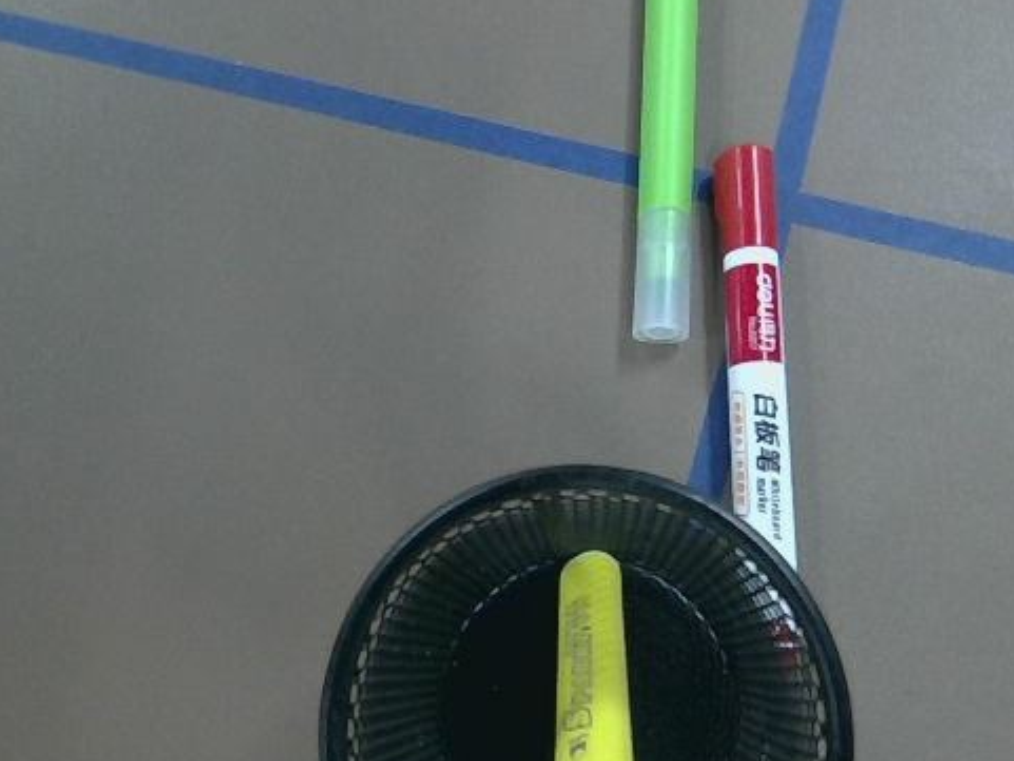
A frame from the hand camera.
Question: teleop here, will the red cap fit between the pads at 3 cm open?
Options: No | Yes
Answer: Yes

